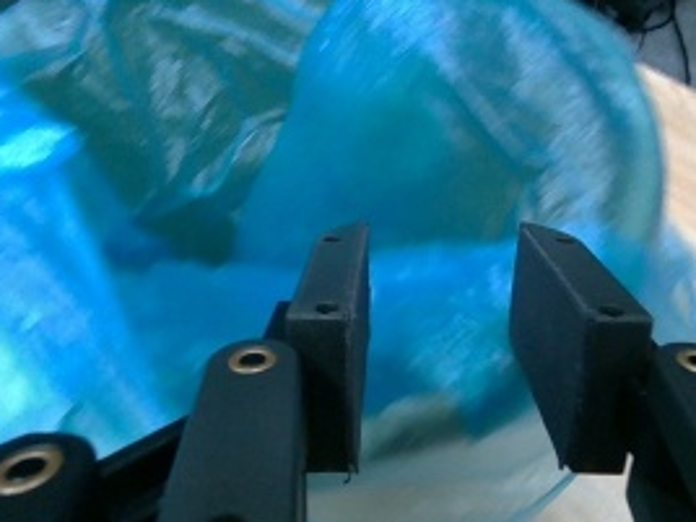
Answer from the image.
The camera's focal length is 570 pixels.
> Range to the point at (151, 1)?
23 cm
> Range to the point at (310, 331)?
7 cm
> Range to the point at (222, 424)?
6 cm
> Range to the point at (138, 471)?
6 cm
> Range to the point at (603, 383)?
7 cm
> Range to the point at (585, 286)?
8 cm
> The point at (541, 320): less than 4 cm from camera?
no
